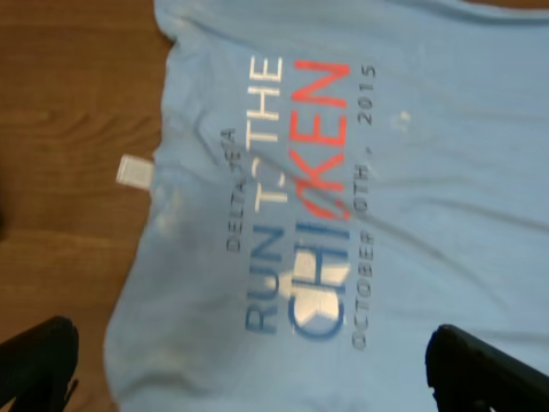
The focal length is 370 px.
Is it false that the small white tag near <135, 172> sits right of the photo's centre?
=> yes
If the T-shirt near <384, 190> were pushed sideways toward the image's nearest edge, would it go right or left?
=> right
